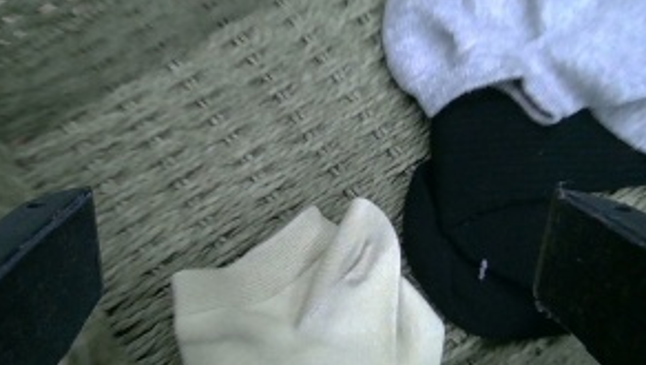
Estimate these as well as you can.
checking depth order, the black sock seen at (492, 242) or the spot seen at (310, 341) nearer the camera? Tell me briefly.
The spot seen at (310, 341) sits closer.
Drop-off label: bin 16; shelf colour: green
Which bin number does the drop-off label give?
Bin 16
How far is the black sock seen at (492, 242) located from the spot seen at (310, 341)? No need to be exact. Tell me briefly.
~3 inches
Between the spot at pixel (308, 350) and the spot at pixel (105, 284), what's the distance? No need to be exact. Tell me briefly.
About 3 inches, straight-line.
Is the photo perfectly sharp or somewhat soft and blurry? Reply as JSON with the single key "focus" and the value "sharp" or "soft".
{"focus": "soft"}
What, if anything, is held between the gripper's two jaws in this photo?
Nothing
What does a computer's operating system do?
It manages the computer's hardware and lets other programs run on it.
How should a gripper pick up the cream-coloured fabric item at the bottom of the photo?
Pinch a raised fold of the fabric gently and lift it slowly so it doesn't snag on the woven surface.
